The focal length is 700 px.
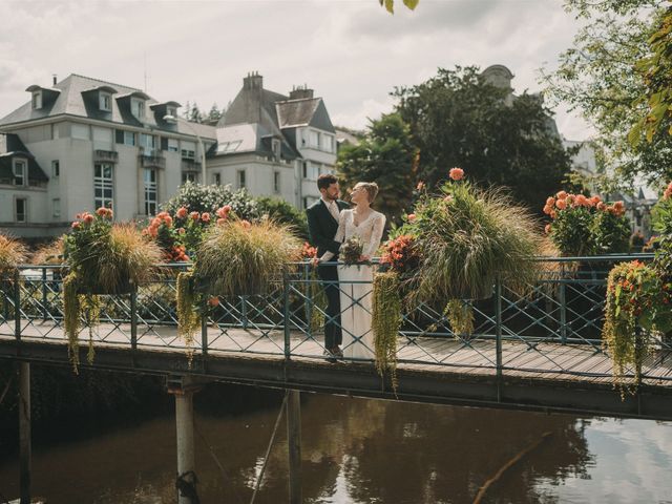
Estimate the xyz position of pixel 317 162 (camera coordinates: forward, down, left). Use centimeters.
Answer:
(6375, -819, 168)

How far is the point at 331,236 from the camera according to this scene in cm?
841

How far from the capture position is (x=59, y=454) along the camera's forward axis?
607 inches

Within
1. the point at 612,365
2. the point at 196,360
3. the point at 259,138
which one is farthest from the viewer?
the point at 259,138

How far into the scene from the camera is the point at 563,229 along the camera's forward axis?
39.5ft

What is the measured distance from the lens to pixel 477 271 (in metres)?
6.64

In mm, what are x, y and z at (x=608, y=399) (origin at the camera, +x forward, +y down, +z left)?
(6285, 1327, -2452)

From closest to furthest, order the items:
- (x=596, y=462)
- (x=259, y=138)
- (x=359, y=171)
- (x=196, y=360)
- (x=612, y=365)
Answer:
(x=612, y=365) → (x=196, y=360) → (x=596, y=462) → (x=359, y=171) → (x=259, y=138)

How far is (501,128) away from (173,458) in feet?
86.8

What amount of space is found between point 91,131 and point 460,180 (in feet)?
144

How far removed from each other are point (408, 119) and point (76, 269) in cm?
3021

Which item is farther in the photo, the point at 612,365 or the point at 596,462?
the point at 596,462

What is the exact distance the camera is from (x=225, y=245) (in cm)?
822

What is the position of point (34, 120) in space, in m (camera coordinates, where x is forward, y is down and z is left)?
(46.16, -8.71, 19.95)

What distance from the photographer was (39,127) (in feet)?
153

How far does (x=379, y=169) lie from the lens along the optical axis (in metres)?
34.4

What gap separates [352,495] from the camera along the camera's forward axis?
12742mm

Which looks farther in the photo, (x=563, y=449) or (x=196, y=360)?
(x=563, y=449)

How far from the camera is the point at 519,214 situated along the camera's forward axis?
23.4ft

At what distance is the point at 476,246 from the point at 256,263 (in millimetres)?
2721

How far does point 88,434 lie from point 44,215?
110 feet

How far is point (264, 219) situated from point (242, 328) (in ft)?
8.82

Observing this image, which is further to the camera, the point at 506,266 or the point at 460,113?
the point at 460,113
